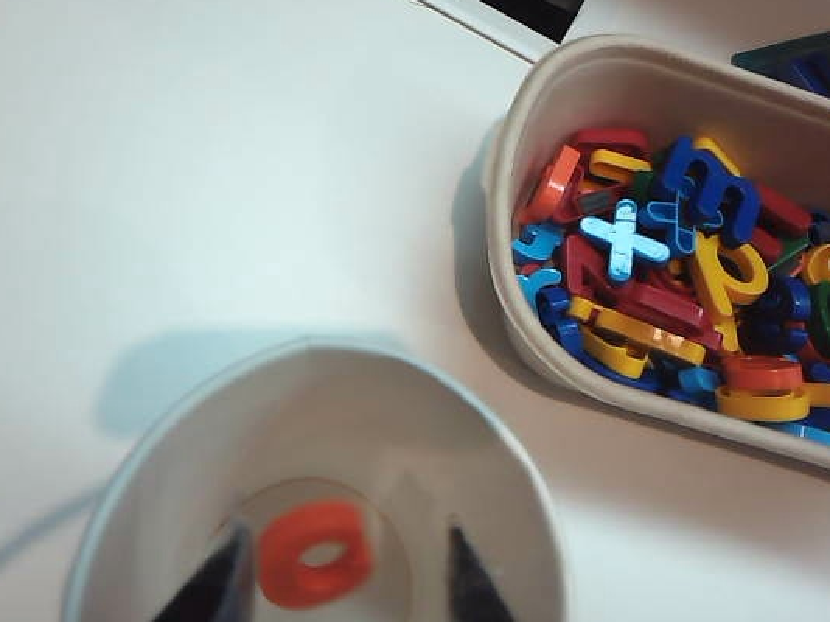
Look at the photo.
Sideways, where's the tray seen at column 505, row 237 compared to the fingertips? (Unit: m) Roughly is fine. Reply in plain English.

Roughly 0.03 m right for the tray seen at column 505, row 237.

sideways offset the paper cup seen at column 188, row 426 vs gripper
(Unit: m) Roughly is fine. Tell me briefly.

0.03 m left.

how far do I still have to push forward to be even with the paper cup seen at column 188, row 426
(Unit: m) Roughly is fine. Tell me briefly.

About 0.02 m, forward only.

In this picture, how far from the camera is the tray seen at column 505, row 237? (Unit: m) Roughly is fine. Tell me briefly.

0.18 m, roughly.

